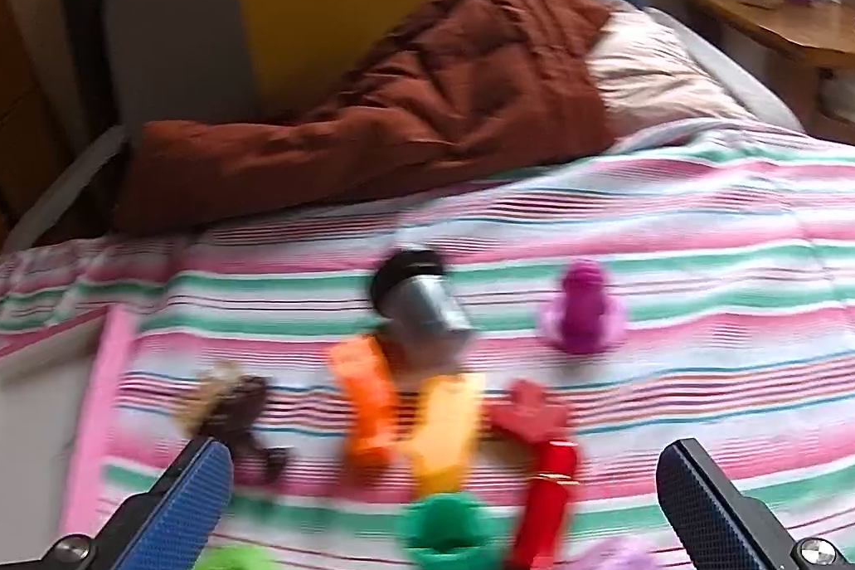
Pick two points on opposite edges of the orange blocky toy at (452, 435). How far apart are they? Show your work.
Real size ≈ 3.1 cm
Edge pixels: (414, 427), (475, 441)
Apparent size = sqrt((475 - 414)^2 + (441 - 427)^2) = 63 px
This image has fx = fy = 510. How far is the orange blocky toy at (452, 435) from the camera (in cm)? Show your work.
Distance = focal length * real size / apparent size = 510 * 3.1 / 63 = 25.1 cm
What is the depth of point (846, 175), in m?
0.37
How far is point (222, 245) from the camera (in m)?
0.43
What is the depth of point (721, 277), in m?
0.31
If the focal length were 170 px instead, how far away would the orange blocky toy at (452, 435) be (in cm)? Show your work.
Distance = focal length * real size / apparent size = 170 * 3.1 / 63 = 8.4 cm
